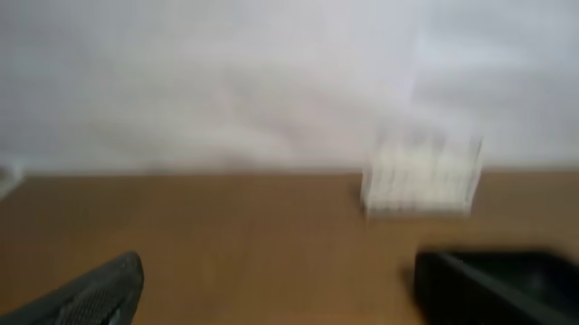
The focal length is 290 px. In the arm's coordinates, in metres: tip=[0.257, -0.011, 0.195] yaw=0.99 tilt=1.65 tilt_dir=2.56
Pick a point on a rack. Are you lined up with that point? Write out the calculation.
Rack: at (422, 176)
Going straight down, the gripper lands: below the image
Offset right in the image ≈ 0.205 m
Offset up in the image ≈ 0.368 m
Image right, in the arm's axes = (cos(yaw), sin(yaw)) = (cos(0.99), sin(0.99)) = (0.549, 0.836)
Image up, in the arm's axes = (-sin(yaw), cos(yaw)) = (-0.836, 0.549)
Move = offset right × image right + offset up × image up = 0.205 × (0.549, 0.836) + 0.368 × (-0.836, 0.549) = (-0.195, 0.373) m
New position = tip + move = (0.257, -0.011) + (-0.195, 0.373) = (0.062, 0.362) m
Distance to move = √((-0.195)² + 0.373²) = 0.421 m
Lined up (within 0.02 m)? 0.421 ≥ 0.02, so no
